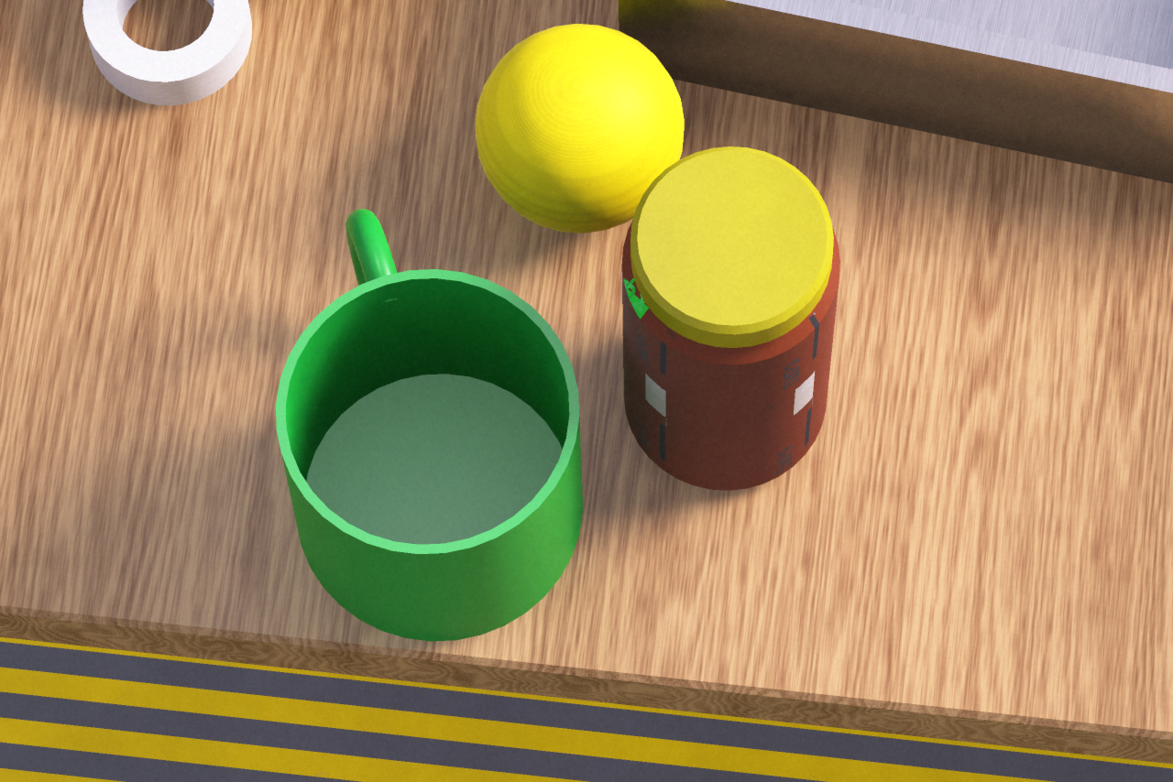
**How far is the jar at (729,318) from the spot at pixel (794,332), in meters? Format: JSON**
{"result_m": 0.03}

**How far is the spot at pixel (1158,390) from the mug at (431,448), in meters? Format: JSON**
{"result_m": 0.23}

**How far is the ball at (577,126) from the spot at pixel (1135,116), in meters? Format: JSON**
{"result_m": 0.18}

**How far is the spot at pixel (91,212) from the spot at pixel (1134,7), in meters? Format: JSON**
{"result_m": 0.35}

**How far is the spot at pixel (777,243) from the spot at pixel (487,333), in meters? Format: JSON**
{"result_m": 0.13}

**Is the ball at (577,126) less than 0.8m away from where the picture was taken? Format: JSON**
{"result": false}

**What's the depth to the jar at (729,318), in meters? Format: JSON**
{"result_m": 1.39}

